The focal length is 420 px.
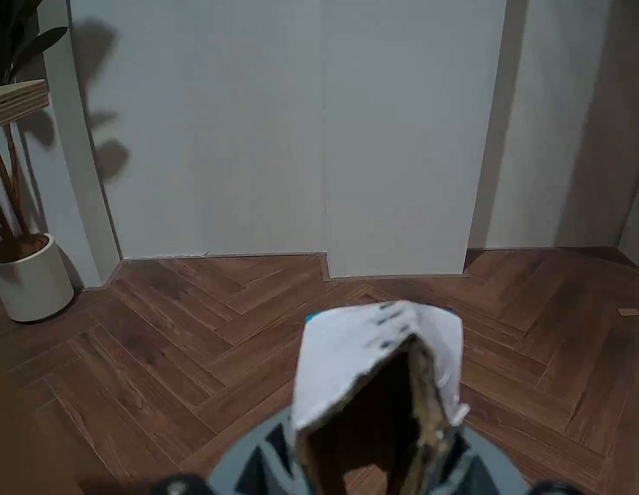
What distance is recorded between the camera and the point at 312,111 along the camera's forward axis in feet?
4.68

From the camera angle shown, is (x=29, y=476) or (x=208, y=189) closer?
(x=29, y=476)

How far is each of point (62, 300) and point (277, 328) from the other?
72.0 centimetres

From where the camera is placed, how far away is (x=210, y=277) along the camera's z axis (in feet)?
4.95

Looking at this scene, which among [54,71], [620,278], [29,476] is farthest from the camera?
[620,278]

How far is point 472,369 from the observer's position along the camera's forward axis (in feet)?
3.44

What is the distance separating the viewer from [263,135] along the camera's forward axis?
4.797ft

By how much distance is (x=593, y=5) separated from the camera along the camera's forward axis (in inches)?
49.98

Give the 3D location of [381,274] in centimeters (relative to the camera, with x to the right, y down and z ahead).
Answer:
(21.7, 9.4, 149.4)

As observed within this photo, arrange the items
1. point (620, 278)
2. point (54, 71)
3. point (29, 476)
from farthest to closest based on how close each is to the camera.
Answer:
point (620, 278)
point (54, 71)
point (29, 476)

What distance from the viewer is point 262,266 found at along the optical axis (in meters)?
1.57

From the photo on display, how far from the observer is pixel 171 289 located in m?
1.44

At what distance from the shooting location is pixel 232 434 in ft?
2.93

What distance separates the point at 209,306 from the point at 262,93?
70.5 centimetres

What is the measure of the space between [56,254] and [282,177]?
775mm

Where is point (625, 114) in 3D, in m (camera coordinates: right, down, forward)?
(1.146, -0.528, 1.430)

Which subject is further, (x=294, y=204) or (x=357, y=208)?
(x=294, y=204)

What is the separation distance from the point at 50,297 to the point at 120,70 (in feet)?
2.45

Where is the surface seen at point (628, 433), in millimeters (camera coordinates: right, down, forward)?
(717, 426, 820)

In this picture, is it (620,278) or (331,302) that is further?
(620,278)

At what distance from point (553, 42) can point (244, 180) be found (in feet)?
3.84

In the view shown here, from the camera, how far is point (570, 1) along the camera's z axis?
1.27 m

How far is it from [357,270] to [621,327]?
2.942 ft
